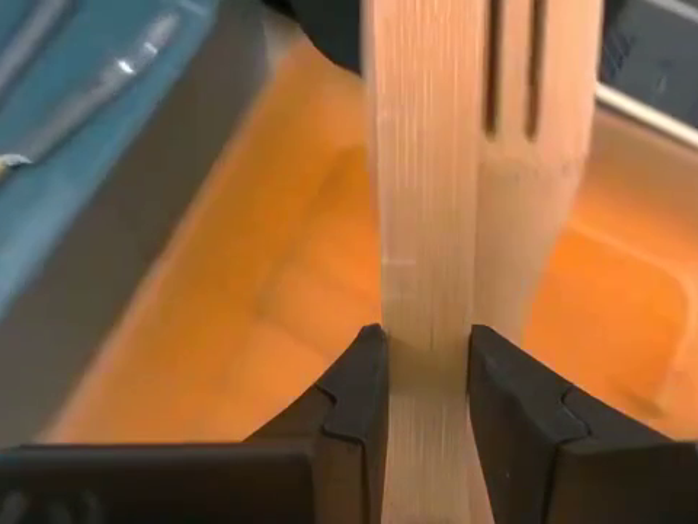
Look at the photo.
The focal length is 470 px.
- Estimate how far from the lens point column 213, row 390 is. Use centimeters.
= 19.9
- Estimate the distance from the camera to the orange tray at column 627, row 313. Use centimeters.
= 18.8
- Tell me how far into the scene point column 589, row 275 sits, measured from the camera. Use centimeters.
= 19.3
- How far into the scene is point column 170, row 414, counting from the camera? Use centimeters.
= 19.9
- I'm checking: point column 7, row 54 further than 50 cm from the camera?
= No.
